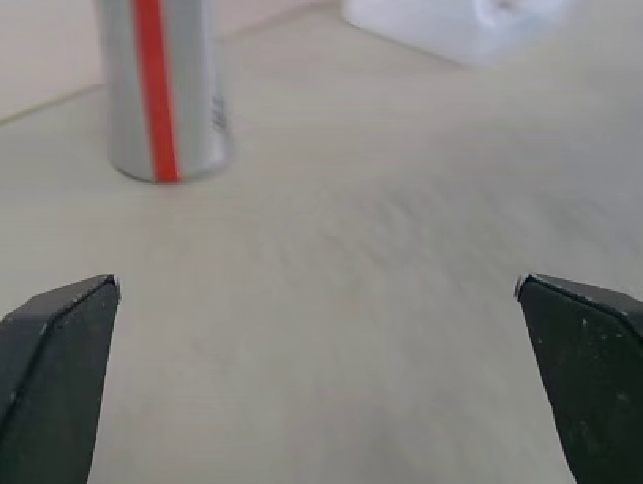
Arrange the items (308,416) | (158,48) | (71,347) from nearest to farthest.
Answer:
1. (71,347)
2. (308,416)
3. (158,48)

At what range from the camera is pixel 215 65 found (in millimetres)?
233

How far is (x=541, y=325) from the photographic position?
0.10m

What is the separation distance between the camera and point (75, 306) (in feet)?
0.27

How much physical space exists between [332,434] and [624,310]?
0.09m

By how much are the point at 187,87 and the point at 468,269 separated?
0.389 ft

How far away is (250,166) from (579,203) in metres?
0.12

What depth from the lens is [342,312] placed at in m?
0.19

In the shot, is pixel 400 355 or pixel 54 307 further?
pixel 400 355

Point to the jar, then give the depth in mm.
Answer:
[152,30], 214 mm

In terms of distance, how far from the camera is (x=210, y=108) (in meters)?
0.24

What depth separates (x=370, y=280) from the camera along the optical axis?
0.662 ft

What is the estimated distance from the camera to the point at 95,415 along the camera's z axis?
0.09 metres

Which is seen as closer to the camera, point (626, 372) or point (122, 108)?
point (626, 372)

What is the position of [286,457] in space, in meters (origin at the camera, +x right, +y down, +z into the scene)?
(-0.008, 0.052, 0.147)

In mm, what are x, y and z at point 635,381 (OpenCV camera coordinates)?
(37, 17, 77)

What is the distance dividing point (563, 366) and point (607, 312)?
1.4 centimetres

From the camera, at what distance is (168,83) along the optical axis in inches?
8.81
